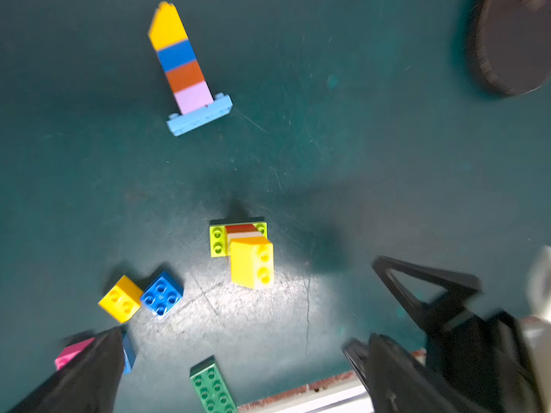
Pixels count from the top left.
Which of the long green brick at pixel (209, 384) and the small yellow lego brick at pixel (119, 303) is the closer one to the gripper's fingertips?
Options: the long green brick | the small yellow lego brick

the small yellow lego brick

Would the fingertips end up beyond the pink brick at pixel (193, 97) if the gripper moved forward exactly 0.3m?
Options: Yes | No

Yes

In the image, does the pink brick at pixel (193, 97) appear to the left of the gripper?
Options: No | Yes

Yes

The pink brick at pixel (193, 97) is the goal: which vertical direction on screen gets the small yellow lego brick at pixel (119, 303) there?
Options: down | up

up

